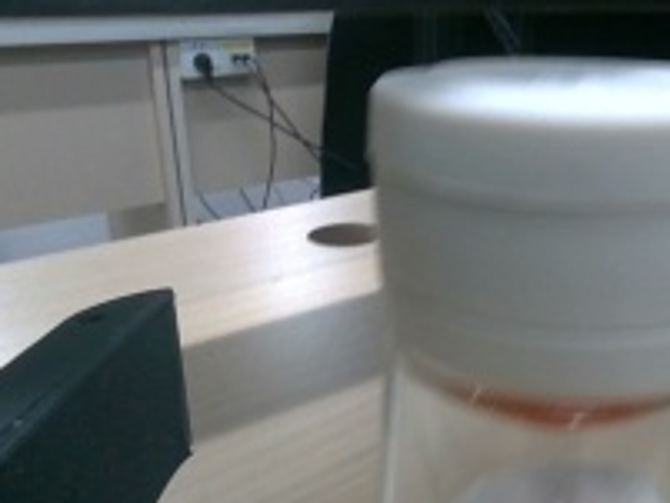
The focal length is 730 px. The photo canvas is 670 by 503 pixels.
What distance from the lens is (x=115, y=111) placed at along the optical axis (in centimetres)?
132.6

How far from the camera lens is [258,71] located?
1424mm

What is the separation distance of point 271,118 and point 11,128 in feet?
1.448

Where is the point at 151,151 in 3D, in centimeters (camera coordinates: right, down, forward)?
(-32.3, -18.0, 138.0)

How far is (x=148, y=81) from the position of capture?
4.394ft

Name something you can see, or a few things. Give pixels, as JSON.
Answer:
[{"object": "jar", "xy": [571, 361]}]

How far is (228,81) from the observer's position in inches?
55.19

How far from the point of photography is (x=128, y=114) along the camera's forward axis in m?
1.337

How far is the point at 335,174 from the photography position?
55.68 inches

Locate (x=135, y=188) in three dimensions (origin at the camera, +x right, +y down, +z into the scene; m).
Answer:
(-0.353, -0.114, 1.385)

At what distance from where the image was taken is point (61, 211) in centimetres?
133.6

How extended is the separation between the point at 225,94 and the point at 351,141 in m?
0.253

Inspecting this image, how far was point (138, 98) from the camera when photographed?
1339 mm

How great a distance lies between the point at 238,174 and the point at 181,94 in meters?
0.186
